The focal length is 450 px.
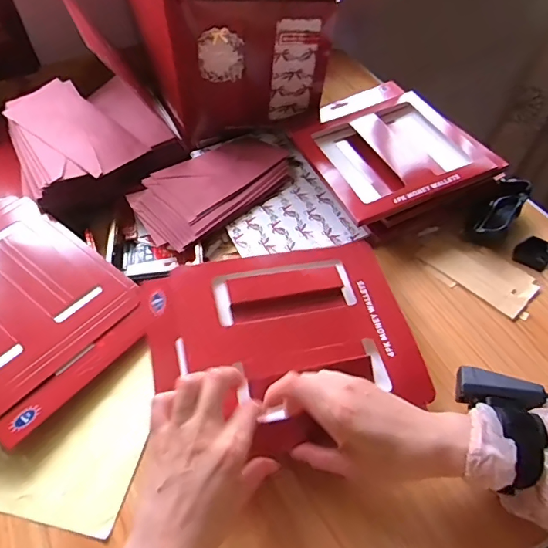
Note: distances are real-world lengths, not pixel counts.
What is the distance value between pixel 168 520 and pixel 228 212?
36.8 centimetres

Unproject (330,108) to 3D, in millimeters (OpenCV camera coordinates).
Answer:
(87, -253, 694)

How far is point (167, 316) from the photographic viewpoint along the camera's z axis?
44.7 cm

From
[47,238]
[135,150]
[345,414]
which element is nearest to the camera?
[345,414]

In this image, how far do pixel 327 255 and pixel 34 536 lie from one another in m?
0.380

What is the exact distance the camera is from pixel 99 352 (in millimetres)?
467

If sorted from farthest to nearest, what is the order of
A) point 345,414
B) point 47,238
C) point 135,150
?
point 135,150
point 47,238
point 345,414

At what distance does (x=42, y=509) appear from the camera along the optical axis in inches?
15.56

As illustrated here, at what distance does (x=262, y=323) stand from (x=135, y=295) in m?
0.150

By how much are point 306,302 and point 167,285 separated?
0.147m

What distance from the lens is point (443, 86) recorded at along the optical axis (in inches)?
57.86

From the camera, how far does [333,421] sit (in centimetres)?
34.3

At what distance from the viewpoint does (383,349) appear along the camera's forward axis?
45.0cm

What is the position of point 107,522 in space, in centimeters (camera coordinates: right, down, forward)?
(-14.2, 21.2, 38.7)

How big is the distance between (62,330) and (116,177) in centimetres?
20.4

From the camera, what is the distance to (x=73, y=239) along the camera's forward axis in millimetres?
539

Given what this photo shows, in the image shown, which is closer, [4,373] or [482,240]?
[4,373]

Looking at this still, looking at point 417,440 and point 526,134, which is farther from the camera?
point 526,134

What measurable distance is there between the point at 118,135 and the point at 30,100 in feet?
0.420

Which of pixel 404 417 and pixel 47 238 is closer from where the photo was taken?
pixel 404 417

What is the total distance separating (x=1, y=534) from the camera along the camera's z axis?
1.258 ft

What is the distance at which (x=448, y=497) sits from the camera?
392 millimetres

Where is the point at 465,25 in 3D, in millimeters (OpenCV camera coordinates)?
(539, -700, 1281)
